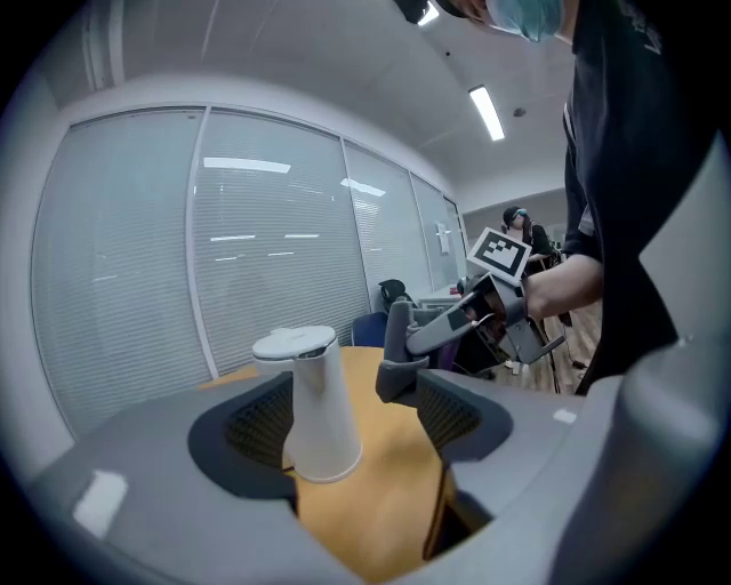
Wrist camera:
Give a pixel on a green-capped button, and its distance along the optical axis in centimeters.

I don't see any green-capped button in this image.

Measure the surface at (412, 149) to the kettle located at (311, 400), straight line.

339.7 centimetres

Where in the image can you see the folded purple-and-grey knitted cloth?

No folded purple-and-grey knitted cloth in view, so I can't say.

